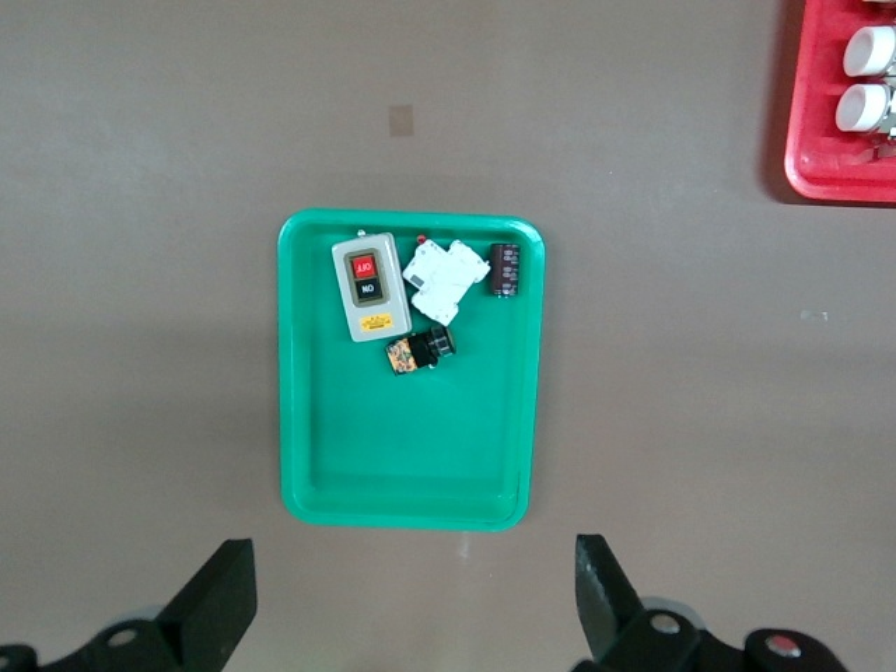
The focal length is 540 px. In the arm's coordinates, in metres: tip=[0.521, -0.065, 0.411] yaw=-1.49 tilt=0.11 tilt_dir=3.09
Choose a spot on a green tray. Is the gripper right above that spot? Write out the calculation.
Green tray: at (422, 448)
Spot straight below the gripper: (447, 328)
Error right in the image ≈ -0.031 m
Error up in the image ≈ -0.136 m
Image right, in the arm's axes = (cos(yaw), sin(yaw)) = (cos(-1.49), sin(-1.49)) = (0.081, -0.997)
Image up, in the arm's axes = (-sin(yaw), cos(yaw)) = (0.997, 0.081)
Move = error right × image right + error up × image up = -0.031 × (0.081, -0.997) + (-0.136) × (0.997, 0.081) = (-0.138, 0.020) m
Goal = tip + move = (0.521, -0.065) + (-0.138, 0.020) = (0.383, -0.045) m
Length of the move = √((-0.138)² + 0.020²) = 0.139 m
Lined up (within 0.02 m)? 0.139 ≥ 0.02, so no
